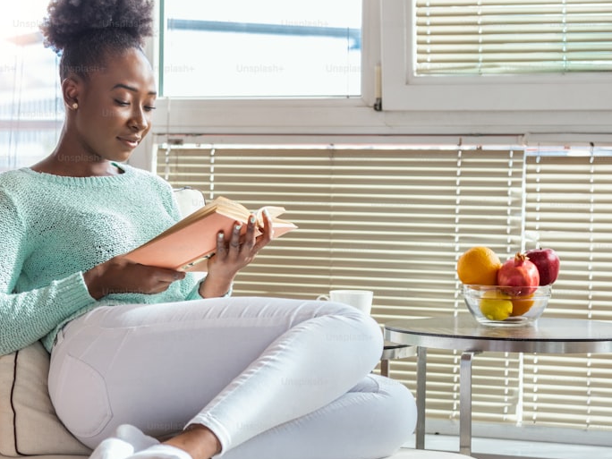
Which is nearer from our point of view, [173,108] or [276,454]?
[276,454]

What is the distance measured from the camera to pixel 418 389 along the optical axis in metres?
2.35

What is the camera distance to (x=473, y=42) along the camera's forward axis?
2.67m

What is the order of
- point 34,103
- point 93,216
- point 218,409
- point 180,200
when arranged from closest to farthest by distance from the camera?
point 218,409
point 93,216
point 180,200
point 34,103

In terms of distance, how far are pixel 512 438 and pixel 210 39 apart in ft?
4.79

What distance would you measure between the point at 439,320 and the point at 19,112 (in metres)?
1.40

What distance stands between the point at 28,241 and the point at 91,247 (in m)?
0.12

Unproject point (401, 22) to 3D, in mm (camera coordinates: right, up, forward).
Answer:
(268, 582, 2695)

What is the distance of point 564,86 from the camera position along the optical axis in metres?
2.59

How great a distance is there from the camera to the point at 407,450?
5.58ft

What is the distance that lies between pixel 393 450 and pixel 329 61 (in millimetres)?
1468

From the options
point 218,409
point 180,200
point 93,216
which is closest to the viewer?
point 218,409

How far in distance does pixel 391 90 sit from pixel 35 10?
1089mm

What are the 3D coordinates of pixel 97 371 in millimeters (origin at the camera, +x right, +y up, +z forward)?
(-353, -241, 1601)

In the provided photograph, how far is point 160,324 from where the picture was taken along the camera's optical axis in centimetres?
162

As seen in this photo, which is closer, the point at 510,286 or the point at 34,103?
the point at 510,286

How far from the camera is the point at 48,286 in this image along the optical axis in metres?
1.73

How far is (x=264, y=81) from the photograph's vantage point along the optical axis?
2859mm

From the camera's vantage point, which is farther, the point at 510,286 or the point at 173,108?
the point at 173,108

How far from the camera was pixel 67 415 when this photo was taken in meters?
1.62

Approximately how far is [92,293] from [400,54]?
1311 mm

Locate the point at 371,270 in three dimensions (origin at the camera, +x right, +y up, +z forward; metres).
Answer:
(0.19, -0.12, 2.74)

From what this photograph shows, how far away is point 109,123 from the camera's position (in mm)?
2017
